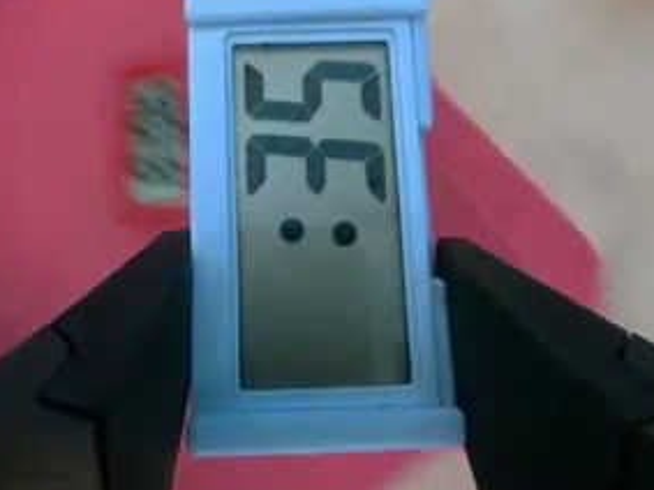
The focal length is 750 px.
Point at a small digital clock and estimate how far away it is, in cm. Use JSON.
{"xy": [310, 209], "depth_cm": 10.5}
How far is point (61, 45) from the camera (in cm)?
32.1
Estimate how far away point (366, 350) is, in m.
0.100
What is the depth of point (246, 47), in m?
0.109
